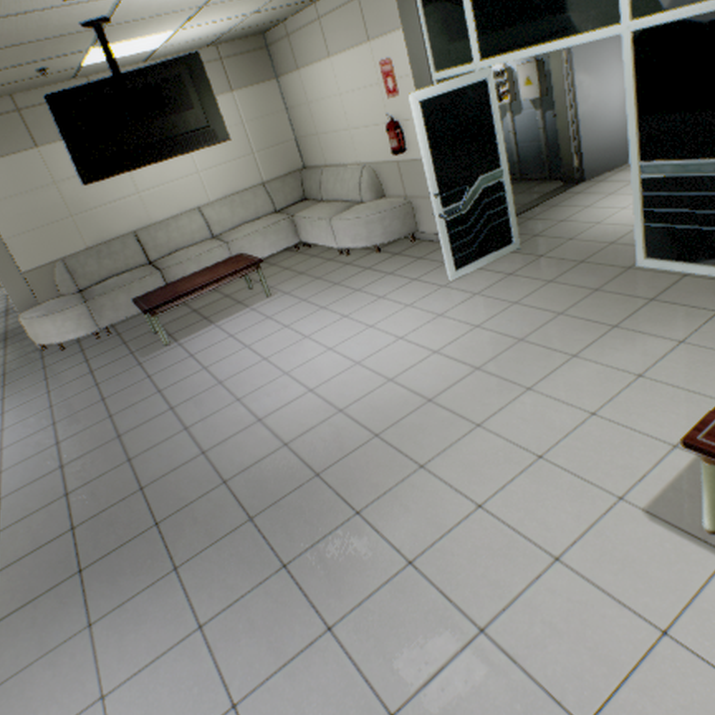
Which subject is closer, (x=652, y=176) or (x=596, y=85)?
(x=652, y=176)

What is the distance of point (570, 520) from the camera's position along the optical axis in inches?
108

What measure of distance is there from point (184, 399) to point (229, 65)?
5876 mm

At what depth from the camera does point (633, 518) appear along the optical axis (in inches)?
104

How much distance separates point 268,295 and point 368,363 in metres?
2.76

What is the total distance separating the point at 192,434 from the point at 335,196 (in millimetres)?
5014

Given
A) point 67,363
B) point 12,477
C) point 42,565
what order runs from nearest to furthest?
point 42,565 → point 12,477 → point 67,363

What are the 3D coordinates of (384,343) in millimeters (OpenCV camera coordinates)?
(254, -146, 4954)

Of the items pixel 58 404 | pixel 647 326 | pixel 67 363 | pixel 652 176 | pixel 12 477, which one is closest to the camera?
pixel 647 326

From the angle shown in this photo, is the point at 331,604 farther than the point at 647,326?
No

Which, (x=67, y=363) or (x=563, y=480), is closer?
(x=563, y=480)

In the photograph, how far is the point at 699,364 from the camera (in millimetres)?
3478

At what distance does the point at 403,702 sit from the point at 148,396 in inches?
158

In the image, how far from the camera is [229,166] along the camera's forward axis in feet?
28.0

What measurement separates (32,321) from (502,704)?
7367mm

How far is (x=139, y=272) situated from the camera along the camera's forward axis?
7.63 meters

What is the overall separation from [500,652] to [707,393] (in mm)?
2059

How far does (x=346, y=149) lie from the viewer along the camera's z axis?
311 inches

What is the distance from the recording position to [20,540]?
12.7ft

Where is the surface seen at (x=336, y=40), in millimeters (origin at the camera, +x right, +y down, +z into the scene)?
(-279, -4273, 6823)

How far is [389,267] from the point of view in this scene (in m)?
6.74

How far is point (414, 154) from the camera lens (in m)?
6.67

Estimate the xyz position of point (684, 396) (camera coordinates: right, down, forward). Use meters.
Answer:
(1.99, 0.23, 3.27)
